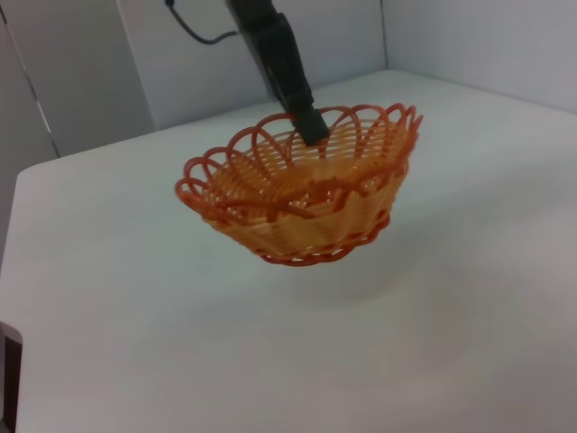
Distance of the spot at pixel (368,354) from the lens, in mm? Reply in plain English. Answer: Looking through the camera, the spot at pixel (368,354) is about 316 mm away.
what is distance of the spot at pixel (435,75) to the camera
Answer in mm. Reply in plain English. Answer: The spot at pixel (435,75) sits 827 mm from the camera.
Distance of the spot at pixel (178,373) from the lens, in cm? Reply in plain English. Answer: Along the camera's viewing axis, the spot at pixel (178,373) is 33.2 cm out.
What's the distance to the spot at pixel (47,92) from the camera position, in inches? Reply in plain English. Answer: Measured from the camera, the spot at pixel (47,92) is 37.9 in away.
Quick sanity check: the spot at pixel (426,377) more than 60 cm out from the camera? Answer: nope
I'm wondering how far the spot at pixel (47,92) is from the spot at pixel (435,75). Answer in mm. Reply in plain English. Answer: The spot at pixel (47,92) lies at a distance from the spot at pixel (435,75) of about 659 mm.
